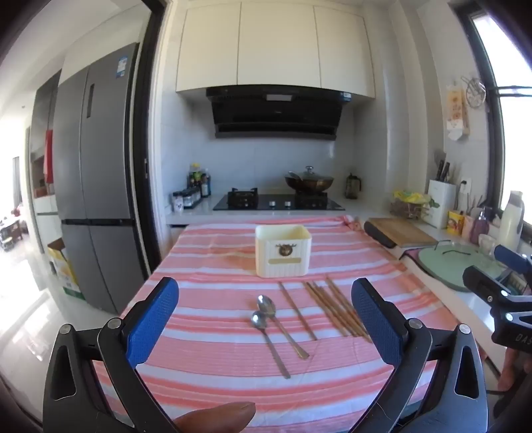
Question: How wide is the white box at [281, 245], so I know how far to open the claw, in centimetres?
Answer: 15.8 cm

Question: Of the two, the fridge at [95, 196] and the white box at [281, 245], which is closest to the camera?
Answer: the white box

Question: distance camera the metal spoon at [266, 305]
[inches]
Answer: 17.9 in

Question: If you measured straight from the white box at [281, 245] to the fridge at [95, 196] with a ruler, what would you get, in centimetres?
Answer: 113.2 cm

